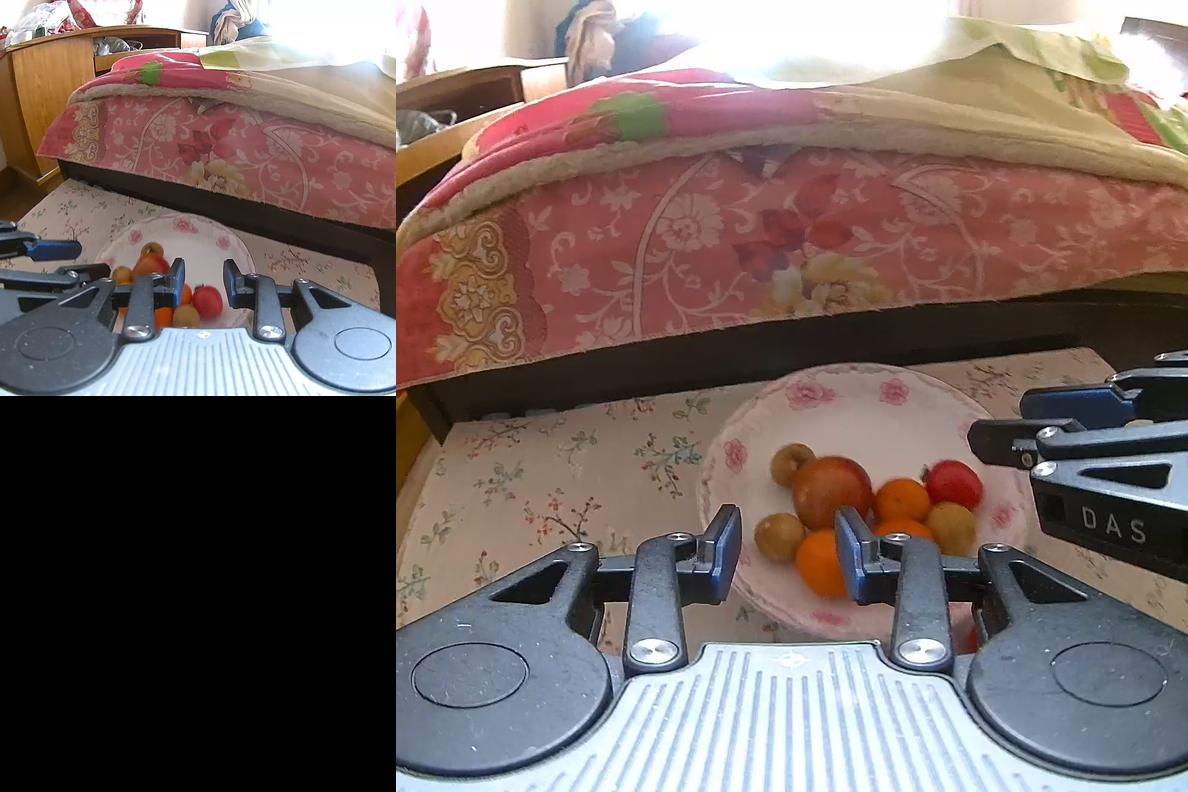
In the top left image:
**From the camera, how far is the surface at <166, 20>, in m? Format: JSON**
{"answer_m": 1.609}

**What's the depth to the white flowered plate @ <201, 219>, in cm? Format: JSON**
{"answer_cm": 28.7}

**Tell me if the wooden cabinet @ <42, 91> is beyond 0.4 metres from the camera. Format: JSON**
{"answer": true}

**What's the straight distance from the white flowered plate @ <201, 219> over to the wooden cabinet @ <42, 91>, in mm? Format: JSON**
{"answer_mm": 741}

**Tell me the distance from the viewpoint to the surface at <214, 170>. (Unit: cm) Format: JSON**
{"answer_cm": 28.9}

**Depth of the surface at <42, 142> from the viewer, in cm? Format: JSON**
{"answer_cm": 38.2}

